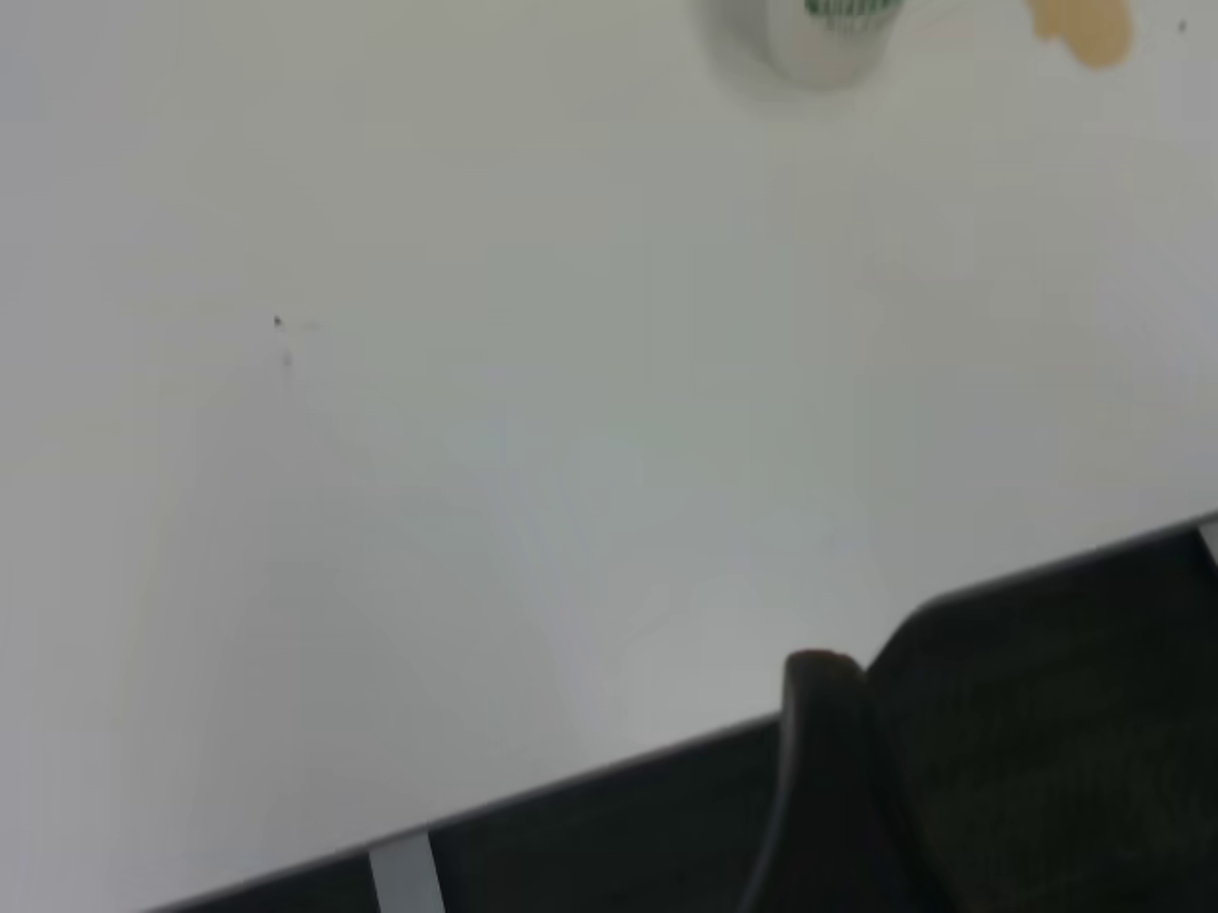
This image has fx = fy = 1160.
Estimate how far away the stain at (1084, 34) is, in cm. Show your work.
True span ≈ 5.0 cm
Edge pixels: (1038, 34), (1131, 34)
Apparent span = 1131 - 1038 = 93 px
Depth = focal length · true span / apparent span = 1160 · 5.0 / 93 = 62.4 cm
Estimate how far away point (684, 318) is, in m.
0.561
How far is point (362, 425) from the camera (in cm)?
53.6
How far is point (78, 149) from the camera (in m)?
0.596
